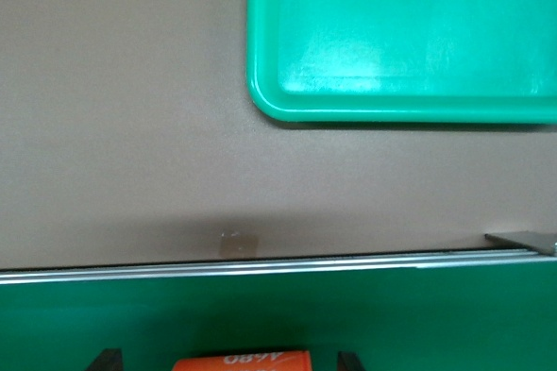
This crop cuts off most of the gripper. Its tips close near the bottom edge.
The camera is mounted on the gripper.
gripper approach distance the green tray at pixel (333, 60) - 120 millimeters
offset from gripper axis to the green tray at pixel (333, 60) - right by 67 millimeters, up by 168 millimeters
